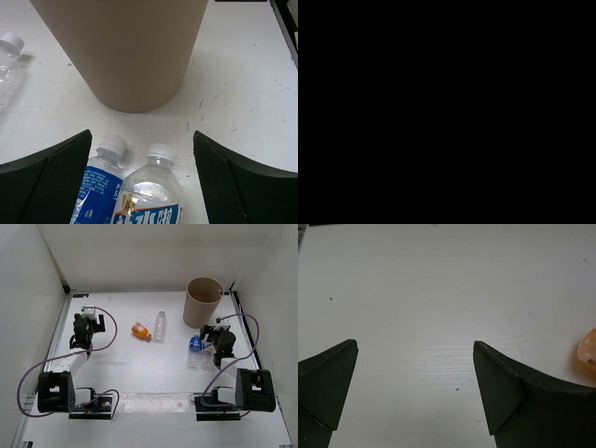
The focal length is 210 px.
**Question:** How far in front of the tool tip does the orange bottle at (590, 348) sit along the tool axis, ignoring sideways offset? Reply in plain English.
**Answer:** In the pointing direction, the distance still to close between the jaws and the orange bottle at (590, 348) is 5.7 cm.

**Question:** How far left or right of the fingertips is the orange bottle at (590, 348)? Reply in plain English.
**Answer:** The lateral move that lines the hand up with the orange bottle at (590, 348) is 21.5 cm to the right.

